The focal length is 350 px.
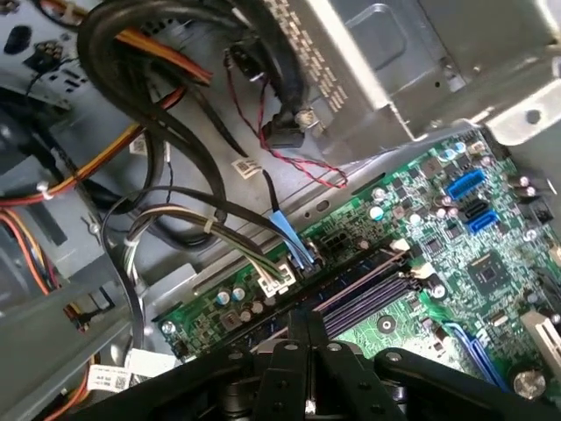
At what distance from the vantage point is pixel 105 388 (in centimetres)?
19.1

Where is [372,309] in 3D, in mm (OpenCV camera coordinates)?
(57, 59, 213)

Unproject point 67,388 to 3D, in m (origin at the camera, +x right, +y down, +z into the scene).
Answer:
(-0.120, 0.097, 0.191)

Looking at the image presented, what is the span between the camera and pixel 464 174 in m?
0.209

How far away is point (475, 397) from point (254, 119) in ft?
0.600

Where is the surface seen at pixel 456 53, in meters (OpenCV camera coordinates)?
(0.107, -0.098, 0.209)

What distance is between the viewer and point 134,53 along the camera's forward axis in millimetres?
171

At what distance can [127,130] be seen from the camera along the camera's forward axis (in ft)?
0.538

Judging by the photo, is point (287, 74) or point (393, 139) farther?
point (287, 74)

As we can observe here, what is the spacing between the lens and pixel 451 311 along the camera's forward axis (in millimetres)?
219

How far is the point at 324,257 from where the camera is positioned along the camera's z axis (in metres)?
0.215

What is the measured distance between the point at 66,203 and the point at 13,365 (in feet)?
0.250

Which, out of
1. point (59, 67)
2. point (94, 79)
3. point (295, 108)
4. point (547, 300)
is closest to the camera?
point (94, 79)

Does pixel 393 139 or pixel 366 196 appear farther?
pixel 366 196

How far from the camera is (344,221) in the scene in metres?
0.215

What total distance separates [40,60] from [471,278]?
273 millimetres

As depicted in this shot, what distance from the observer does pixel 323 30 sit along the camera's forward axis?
8.1 centimetres

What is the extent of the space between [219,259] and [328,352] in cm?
13.2

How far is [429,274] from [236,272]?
0.116 meters

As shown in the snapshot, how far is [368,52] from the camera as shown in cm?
22.1

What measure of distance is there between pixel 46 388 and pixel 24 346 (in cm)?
1.9

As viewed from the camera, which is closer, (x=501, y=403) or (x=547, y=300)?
(x=501, y=403)

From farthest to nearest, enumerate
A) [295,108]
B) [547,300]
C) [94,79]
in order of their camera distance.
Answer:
1. [547,300]
2. [295,108]
3. [94,79]
